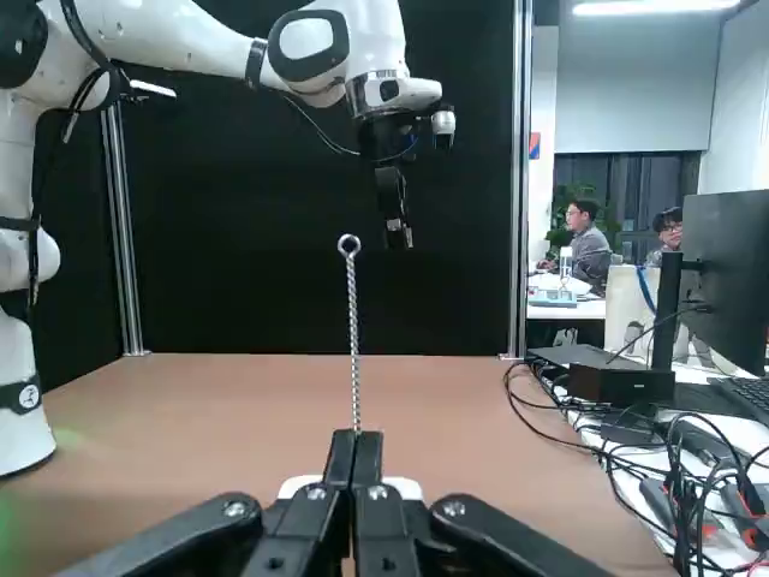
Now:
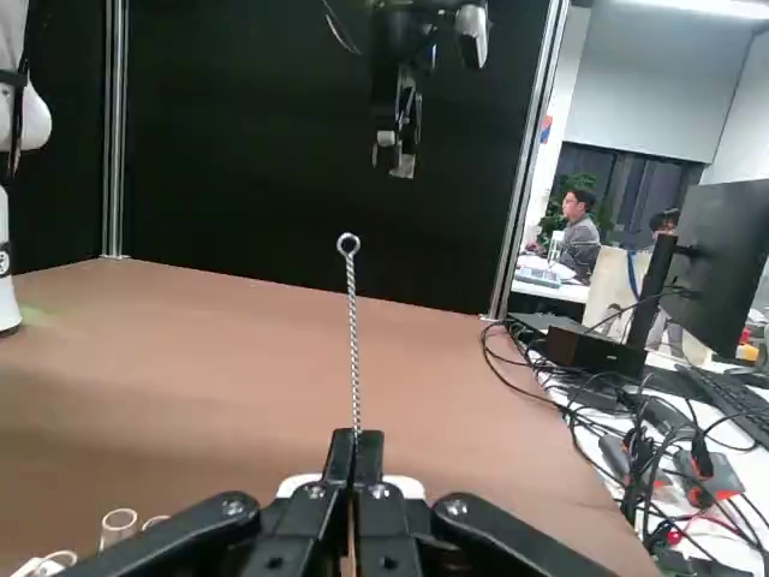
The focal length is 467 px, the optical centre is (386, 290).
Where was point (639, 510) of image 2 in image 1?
[693, 565]
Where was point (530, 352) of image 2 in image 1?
[556, 389]
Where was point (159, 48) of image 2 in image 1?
[153, 153]
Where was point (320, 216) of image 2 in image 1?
[327, 284]
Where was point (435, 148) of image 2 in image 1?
[427, 200]
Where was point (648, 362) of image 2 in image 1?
[678, 379]
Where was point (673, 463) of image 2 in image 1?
[721, 499]
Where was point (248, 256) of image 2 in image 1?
[263, 333]
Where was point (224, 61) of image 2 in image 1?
[214, 154]
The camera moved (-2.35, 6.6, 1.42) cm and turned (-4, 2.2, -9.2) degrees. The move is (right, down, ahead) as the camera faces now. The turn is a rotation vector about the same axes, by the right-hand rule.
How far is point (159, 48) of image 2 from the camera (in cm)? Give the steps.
Same point in image 1: (153, 153)
Lens distortion: small
Without the rotation = (153, 153) rotated by (4, -2.2, 9.2) degrees = (153, 75)
Disparity in y = 75 − 48 = 27 px
Pixels from centre = 75 − 290 = -215 px
Depth = (focal length × move down − pixels from centre × move ahead) ÷ disparity = (467 × 6.6 − (-215) × 1.42) ÷ 27 = (3082.2 − (-305.3)) ÷ 27 = 3387.5 ÷ 27 = 125.5 cm
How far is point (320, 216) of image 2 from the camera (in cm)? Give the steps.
Same point in image 1: (327, 284)
Lens distortion: small
Without the rotation = (327, 284) rotated by (4, -2.2, 9.2) degrees = (313, 240)
Disparity in y = 240 − 216 = 24 px
Pixels from centre = 240 − 290 = -50 px
Depth = (focal length × move down − pixels from centre × move ahead) ÷ disparity = (467 × 6.6 − (-50) × 1.42) ÷ 24 = (3082.2 − (-71)) ÷ 24 = 3153.2 ÷ 24 = 131.4 cm
